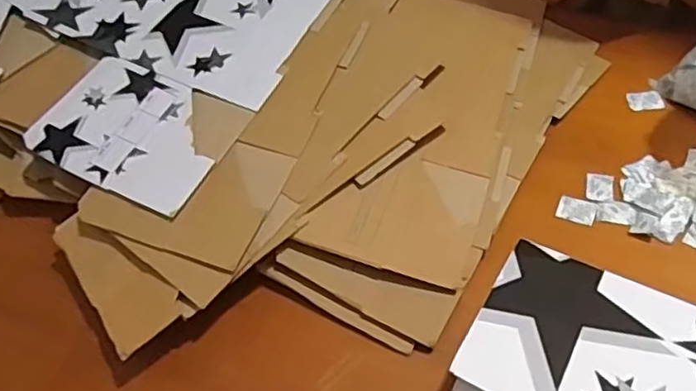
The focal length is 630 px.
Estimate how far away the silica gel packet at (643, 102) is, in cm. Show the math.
Endpoints: (626, 103), (664, 100)
True span ≈ 4.7 cm
Span in the image = √((664 − 626)² + (103 − 100)²) = 38 px
Distance from the camera = focal length × true span ÷ span in the image = 630 × 4.7 ÷ 38 = 77.9 cm
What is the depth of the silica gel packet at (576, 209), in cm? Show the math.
Endpoints: (557, 205), (596, 215)
True span ≈ 4.4 cm
Span in the image = √((596 − 557)² + (215 − 205)²) = 40 px
Distance from the camera = focal length × true span ÷ span in the image = 630 × 4.4 ÷ 40 = 69.3 cm
